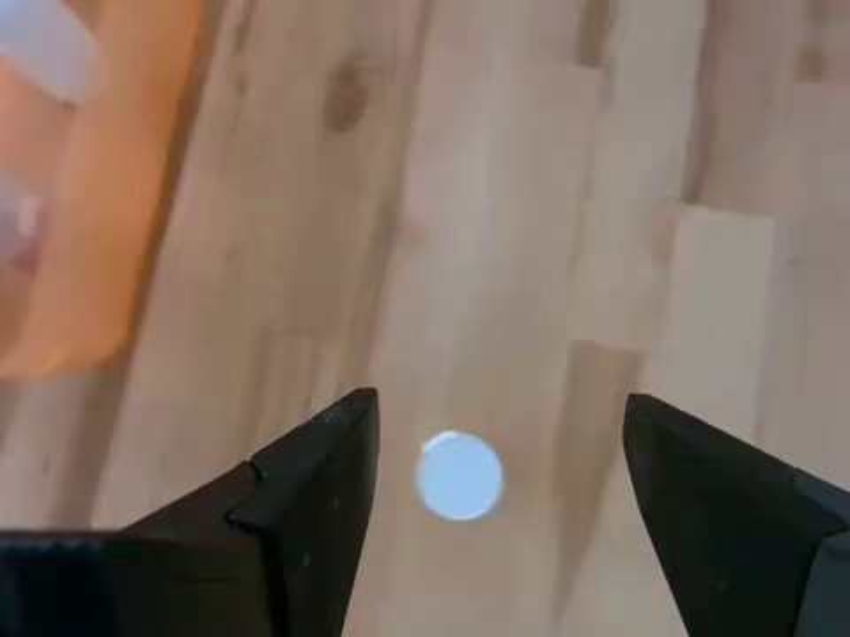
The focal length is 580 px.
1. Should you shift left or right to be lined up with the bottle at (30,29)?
Left
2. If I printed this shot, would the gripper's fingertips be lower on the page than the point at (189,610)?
No
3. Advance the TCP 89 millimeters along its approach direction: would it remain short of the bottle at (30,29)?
Yes
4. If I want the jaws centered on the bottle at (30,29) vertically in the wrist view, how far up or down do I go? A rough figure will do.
Up: 86 millimeters
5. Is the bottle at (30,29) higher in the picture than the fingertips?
Yes
